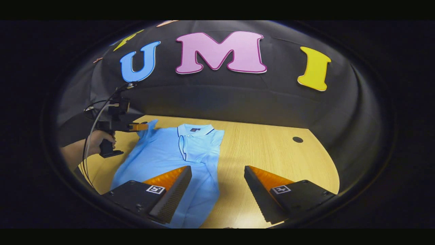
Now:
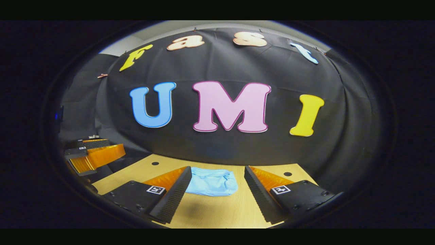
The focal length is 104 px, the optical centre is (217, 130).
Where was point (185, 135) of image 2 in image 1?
[169, 83]
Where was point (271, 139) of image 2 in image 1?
[274, 88]
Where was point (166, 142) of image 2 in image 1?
[153, 97]
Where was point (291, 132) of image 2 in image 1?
[299, 81]
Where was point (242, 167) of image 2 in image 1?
[240, 123]
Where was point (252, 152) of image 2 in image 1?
[251, 101]
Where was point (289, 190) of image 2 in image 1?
on the gripper
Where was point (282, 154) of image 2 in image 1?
[290, 112]
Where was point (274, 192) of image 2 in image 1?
on the gripper
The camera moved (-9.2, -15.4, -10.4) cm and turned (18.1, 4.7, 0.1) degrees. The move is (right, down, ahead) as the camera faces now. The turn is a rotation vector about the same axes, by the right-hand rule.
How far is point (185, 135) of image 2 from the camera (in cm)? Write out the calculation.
In image 1: (169, 83)
Lens distortion: too large to triangulate
Depth by eye ≈ 55.9 cm
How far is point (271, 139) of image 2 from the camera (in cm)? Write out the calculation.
In image 1: (274, 88)
Lens distortion: too large to triangulate
Depth by eye ≈ 52.4 cm
